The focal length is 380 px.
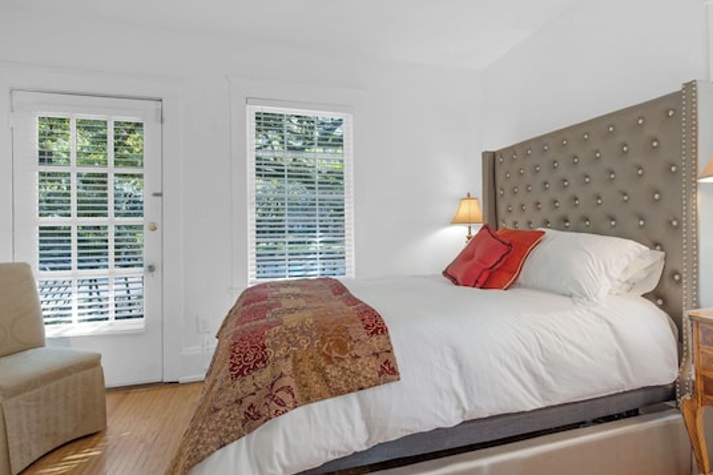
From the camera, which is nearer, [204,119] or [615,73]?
[615,73]

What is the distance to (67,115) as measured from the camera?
281 cm

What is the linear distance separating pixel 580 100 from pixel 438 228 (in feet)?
5.13

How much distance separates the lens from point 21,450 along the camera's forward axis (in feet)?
6.41

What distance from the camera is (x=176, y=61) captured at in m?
2.94

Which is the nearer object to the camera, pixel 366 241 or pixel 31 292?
pixel 31 292

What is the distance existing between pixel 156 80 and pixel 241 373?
2.57 metres

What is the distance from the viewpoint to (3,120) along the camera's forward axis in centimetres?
273

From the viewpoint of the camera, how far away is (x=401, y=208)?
3.42m

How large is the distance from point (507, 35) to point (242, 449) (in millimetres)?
3141

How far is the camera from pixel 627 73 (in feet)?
6.77

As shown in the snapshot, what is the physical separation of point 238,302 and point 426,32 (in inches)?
92.8

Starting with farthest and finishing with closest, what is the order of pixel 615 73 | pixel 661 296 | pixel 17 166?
pixel 17 166, pixel 615 73, pixel 661 296

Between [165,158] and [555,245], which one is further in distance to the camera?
[165,158]

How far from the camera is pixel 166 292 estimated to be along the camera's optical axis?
2.97 m

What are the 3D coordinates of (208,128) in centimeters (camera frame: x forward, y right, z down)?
(301, -113, -84)

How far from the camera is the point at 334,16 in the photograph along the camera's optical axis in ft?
8.76

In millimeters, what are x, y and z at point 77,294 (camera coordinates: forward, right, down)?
(2847, -1934, 392)

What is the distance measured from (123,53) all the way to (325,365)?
9.36ft

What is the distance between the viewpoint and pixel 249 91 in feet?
9.96

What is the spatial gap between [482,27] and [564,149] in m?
1.14

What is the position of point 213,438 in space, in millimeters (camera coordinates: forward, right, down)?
(1122, -392, 555)

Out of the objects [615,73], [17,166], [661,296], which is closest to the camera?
[661,296]
